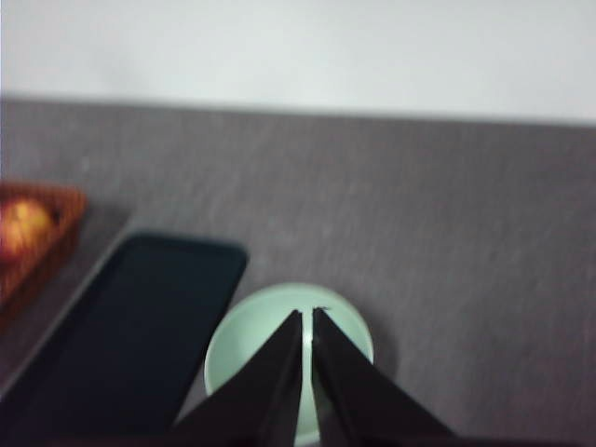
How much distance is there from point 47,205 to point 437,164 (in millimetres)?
512

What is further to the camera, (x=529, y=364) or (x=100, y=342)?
(x=100, y=342)

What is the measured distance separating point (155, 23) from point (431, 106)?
0.463 m

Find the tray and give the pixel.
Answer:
(129, 326)

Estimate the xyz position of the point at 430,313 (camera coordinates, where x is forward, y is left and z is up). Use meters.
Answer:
(0.427, -0.126, -0.092)

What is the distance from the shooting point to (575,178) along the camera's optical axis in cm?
55.4

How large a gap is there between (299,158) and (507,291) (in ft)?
1.110

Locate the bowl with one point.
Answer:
[251, 345]

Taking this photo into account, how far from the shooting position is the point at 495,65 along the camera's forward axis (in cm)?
59.7

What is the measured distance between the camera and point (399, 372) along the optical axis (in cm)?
38.7

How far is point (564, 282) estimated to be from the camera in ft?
1.448

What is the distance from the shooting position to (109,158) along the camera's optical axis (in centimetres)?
67.5

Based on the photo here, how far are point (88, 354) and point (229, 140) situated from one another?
388mm

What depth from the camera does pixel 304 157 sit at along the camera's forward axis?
0.635 meters

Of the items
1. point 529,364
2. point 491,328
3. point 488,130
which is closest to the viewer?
point 529,364

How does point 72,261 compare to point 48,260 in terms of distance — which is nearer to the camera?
point 48,260

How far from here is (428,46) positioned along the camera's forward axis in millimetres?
601

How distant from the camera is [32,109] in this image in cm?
82.3

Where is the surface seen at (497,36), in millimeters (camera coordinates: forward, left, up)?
(571, -259, 251)
